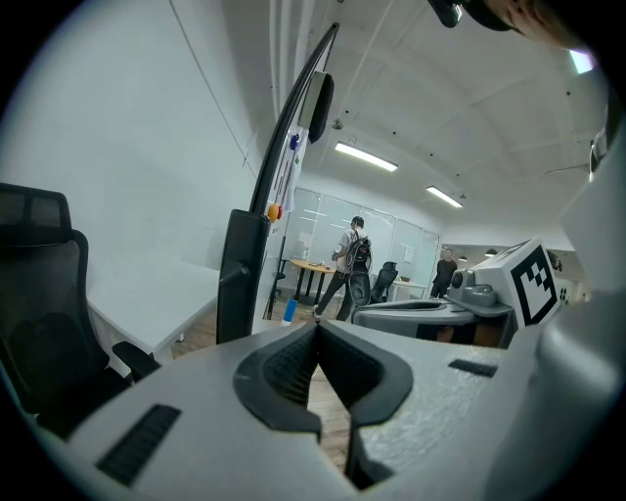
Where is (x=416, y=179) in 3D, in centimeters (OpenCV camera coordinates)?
(288.0, -197.1, 344.7)

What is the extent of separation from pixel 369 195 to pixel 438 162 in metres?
2.079

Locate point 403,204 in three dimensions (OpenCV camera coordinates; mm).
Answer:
(2580, -1282, 3784)

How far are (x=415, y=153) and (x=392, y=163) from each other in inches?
50.31

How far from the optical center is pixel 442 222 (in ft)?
13.063

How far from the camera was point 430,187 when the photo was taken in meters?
2.663

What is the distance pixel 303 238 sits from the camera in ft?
11.378

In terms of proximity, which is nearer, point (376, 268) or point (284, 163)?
point (284, 163)

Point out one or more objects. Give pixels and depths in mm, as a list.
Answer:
- small blue cap (289, 312): 246 mm

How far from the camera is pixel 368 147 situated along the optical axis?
9.729ft

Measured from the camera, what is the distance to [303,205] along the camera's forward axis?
345.1 cm

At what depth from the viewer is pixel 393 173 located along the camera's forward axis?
3484mm

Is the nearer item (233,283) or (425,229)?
(233,283)

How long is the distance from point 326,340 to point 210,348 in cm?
7.2

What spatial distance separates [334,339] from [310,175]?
384.6 cm

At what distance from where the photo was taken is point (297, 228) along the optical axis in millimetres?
3449

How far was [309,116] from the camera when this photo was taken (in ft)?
0.699

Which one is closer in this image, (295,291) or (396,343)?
(396,343)
